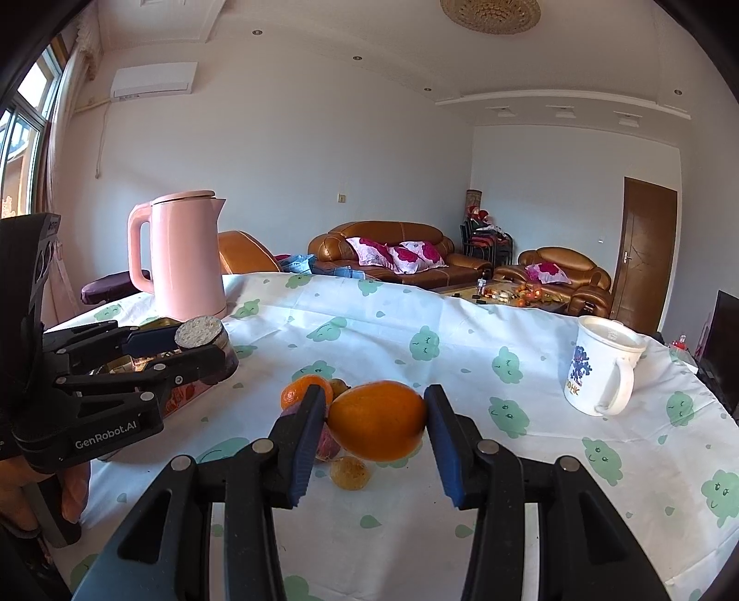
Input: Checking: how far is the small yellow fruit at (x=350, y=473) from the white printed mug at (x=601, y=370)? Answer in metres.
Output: 0.270 m
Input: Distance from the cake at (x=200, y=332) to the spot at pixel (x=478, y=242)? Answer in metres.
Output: 4.102 m
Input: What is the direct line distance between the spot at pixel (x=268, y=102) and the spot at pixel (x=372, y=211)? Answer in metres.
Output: 1.745 m
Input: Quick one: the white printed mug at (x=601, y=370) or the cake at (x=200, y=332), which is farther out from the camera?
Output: The white printed mug
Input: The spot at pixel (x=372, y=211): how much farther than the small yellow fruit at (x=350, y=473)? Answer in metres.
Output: 3.021 m
